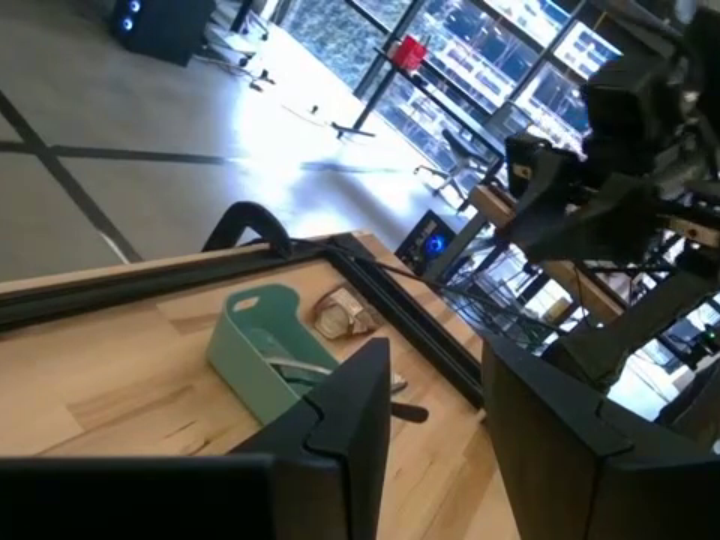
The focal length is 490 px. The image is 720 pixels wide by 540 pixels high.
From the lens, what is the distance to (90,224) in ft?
5.899

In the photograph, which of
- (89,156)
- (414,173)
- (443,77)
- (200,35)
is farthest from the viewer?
(414,173)

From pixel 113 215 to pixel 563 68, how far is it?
133.64 inches

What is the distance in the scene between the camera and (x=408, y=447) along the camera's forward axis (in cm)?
50.5

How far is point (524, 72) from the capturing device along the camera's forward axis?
3.827 m

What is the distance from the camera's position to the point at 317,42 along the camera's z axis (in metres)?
4.784

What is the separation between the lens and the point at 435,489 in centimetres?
48.1

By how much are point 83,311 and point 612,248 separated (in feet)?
1.327

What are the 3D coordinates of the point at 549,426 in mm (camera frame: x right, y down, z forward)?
(28, 23, 69)

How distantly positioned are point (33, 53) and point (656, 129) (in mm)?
2992

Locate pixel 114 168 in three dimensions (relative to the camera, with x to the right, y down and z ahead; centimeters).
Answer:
(-103.2, -42.8, 213.8)

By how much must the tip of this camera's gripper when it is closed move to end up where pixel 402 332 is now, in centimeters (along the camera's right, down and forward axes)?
(4.2, 6.7, 57.1)

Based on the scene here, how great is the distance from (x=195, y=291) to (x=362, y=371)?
1.485 ft

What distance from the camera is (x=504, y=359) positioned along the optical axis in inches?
3.54

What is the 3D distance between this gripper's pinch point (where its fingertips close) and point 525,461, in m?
0.033

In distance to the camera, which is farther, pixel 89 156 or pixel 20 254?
pixel 89 156

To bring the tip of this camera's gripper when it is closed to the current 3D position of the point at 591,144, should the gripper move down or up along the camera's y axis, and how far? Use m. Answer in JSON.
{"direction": "up", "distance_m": 0.108}

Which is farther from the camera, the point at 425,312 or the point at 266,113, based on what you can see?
the point at 266,113

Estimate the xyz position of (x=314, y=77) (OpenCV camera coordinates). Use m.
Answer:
(-0.434, -1.877, 4.792)

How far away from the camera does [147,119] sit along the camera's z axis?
2.636m

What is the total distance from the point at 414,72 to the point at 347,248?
369.8 cm

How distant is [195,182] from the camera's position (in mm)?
2423

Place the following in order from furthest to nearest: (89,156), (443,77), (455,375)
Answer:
(443,77) → (89,156) → (455,375)

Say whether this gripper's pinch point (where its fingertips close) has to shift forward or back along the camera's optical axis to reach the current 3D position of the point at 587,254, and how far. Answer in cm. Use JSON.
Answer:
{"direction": "forward", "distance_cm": 19.5}

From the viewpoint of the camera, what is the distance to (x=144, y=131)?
2528mm

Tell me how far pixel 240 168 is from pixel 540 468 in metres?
2.889
